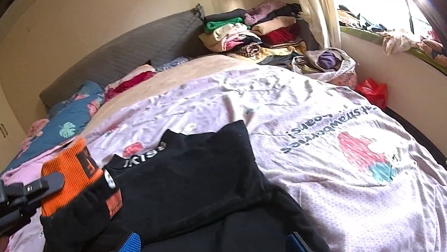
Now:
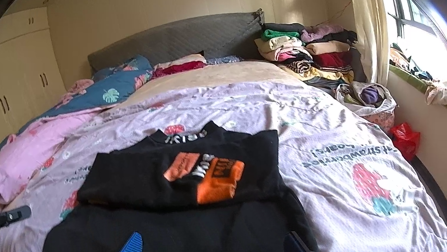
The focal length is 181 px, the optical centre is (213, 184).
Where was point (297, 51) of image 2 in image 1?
[244, 35]
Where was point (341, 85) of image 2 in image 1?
[295, 58]
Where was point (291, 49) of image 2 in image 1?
[237, 35]
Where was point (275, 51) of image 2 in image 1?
[222, 42]
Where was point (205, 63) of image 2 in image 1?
[154, 72]
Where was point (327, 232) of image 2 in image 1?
[335, 226]
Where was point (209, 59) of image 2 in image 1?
[157, 66]
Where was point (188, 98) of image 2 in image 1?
[142, 111]
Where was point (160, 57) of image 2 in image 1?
[109, 77]
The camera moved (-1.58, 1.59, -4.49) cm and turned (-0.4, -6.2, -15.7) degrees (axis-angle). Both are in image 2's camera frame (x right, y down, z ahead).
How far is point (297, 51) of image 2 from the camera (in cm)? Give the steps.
Same point in image 1: (244, 35)
Lens distortion: too large to triangulate
Depth by eye ≈ 110.7 cm
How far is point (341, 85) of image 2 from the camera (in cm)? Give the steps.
Same point in image 1: (295, 58)
Lens distortion: too large to triangulate
Depth by eye ≈ 108.7 cm
